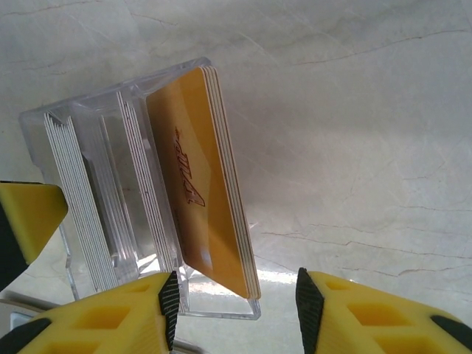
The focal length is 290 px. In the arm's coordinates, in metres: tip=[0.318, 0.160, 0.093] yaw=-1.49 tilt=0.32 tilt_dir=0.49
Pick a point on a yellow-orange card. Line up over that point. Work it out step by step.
Yellow-orange card: at (179, 108)
Where the gripper would land: (241, 268)
Gap right in the picture: about -0.023 m
Gap up in the picture: about 0.058 m
Picture right, in the arm's axes = (cos(yaw), sin(yaw)) = (cos(-1.49), sin(-1.49)) = (0.081, -0.997)
Picture up, in the arm's axes = (-sin(yaw), cos(yaw)) = (0.997, 0.081)
Move = gap right * picture right + gap up * picture up = -0.023 * (0.081, -0.997) + 0.058 * (0.997, 0.081) = (0.056, 0.028) m
Goal = tip + move = (0.318, 0.160) + (0.056, 0.028) = (0.374, 0.188) m
Distance to move = sqrt(0.056^2 + 0.028^2) = 0.063 m
Lined up already (within 0.02 m)? 0.063 >= 0.02, so no
